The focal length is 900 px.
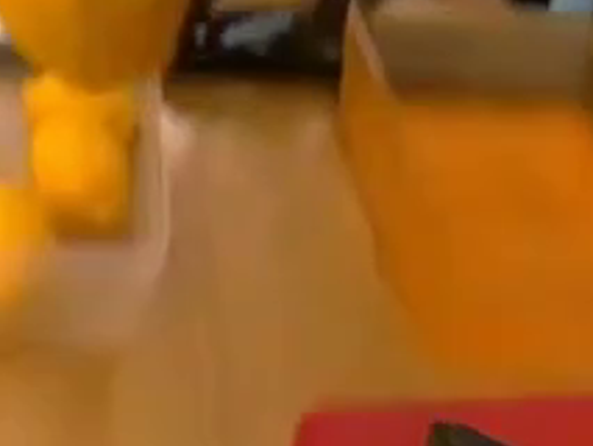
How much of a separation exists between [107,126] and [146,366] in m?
0.136

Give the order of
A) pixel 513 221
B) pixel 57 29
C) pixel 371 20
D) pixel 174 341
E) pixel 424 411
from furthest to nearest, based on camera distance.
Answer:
pixel 371 20, pixel 513 221, pixel 174 341, pixel 424 411, pixel 57 29

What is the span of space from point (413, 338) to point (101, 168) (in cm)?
17.1

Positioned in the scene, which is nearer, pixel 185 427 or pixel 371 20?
pixel 185 427

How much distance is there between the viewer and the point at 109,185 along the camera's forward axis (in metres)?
0.432

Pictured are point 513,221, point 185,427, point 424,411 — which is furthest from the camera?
point 513,221

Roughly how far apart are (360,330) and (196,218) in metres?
0.108

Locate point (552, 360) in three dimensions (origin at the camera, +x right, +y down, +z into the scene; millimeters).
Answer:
(117, 65, 443)

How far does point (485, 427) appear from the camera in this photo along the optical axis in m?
0.340

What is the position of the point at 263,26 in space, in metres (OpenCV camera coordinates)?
(-0.025, -0.128, 0.612)

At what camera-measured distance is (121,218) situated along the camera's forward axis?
43.8 cm

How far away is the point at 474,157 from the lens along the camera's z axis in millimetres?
583

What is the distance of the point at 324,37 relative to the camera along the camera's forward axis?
61.2cm

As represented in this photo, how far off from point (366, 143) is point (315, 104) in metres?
0.088

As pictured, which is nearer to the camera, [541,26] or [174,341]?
[174,341]

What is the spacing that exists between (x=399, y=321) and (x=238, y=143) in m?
0.159

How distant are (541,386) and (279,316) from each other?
4.91 inches

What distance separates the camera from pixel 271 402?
15.67 inches

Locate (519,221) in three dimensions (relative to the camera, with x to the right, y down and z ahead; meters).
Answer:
(0.122, 0.001, 0.539)

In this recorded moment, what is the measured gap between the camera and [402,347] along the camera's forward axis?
442 millimetres

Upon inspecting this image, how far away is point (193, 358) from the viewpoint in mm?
408

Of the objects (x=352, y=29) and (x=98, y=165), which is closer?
(x=98, y=165)

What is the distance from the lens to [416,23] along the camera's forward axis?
0.602 m
